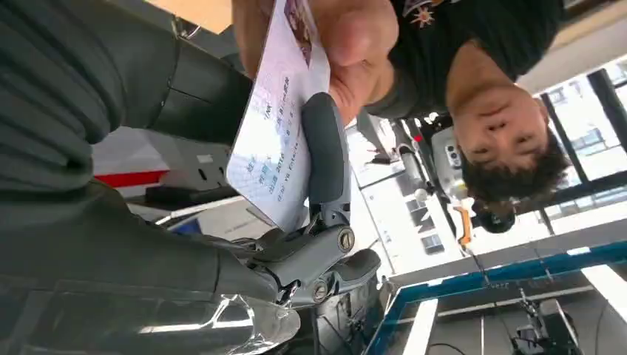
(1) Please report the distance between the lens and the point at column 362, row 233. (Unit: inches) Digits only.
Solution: 210.1
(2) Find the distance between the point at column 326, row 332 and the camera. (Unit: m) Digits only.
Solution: 2.534
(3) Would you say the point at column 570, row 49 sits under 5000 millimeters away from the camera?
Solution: yes
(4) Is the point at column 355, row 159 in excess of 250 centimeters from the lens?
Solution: yes
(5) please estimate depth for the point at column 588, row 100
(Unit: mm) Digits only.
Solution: 3817
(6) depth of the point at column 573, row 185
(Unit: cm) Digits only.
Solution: 403.2
